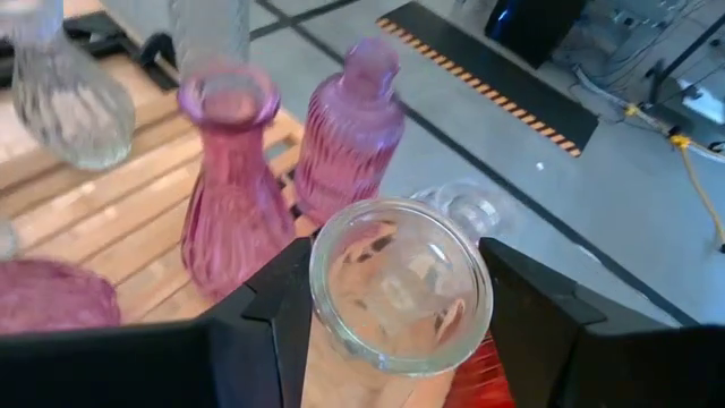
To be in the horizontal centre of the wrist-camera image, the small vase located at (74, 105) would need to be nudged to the right.
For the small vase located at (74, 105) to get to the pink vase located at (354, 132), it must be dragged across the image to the right.
